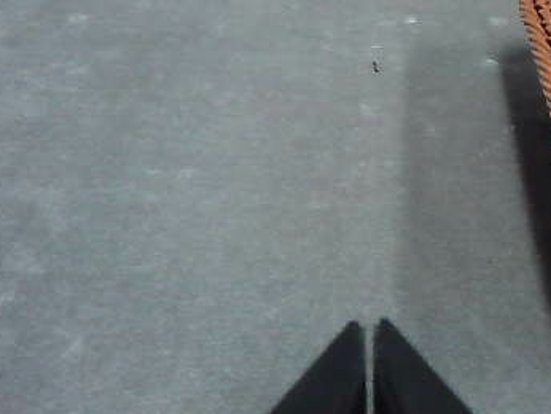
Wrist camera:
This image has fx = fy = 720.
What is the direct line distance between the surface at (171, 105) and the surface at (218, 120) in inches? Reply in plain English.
1.3 inches

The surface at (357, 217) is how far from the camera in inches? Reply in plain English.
About 13.5 inches.

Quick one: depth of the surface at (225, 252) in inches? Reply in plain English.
I'd say 12.9 inches.

